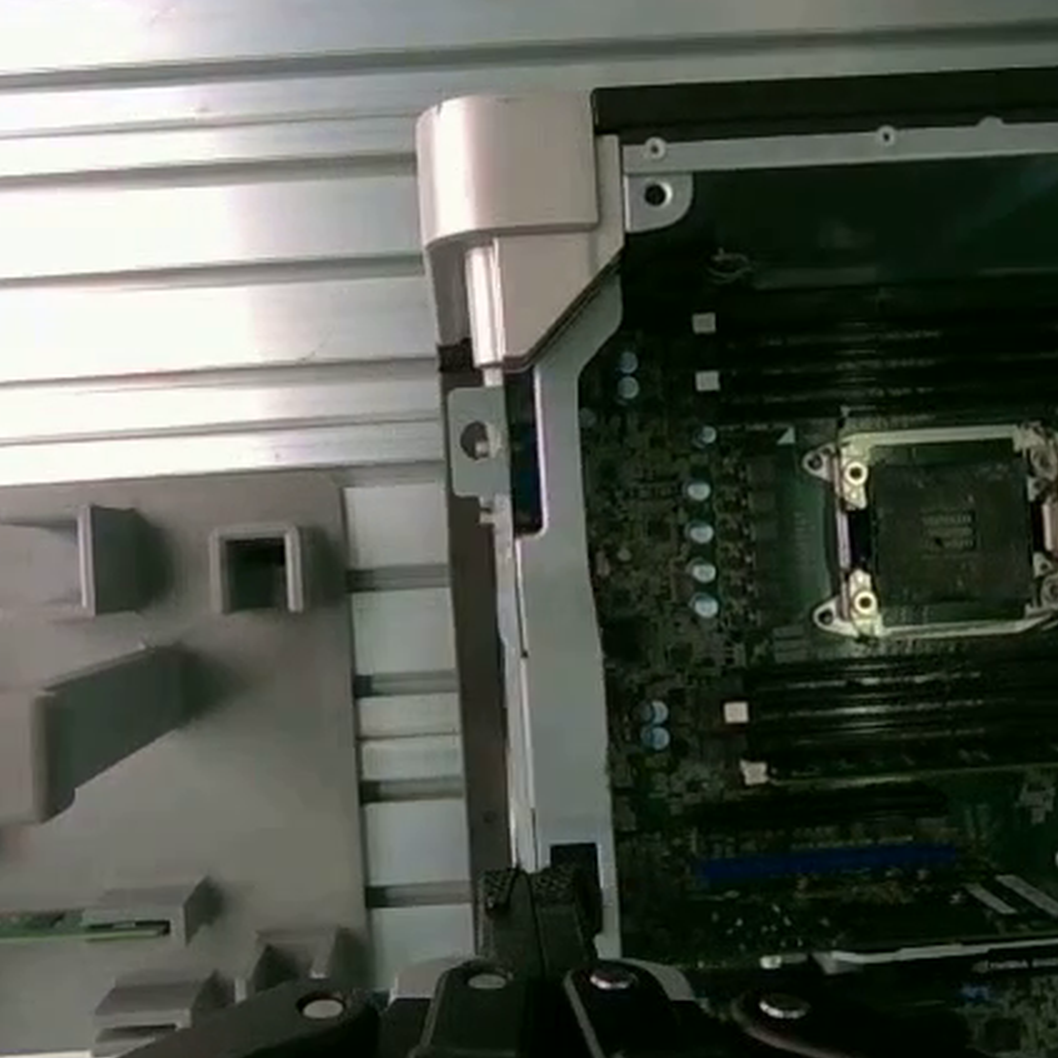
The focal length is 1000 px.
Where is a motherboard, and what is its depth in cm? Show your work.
Position in the image: (929, 546)
Opposite edges: (927, 286), (927, 1009)
Size in the image = 1009 - 286 = 723 px
True size ≈ 26.0 cm
Depth = focal length * true size / size in the image = 1000 * 26.0 / 723 = 36.0 cm
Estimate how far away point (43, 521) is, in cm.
34.0
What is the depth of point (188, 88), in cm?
38.1
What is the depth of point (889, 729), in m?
0.353
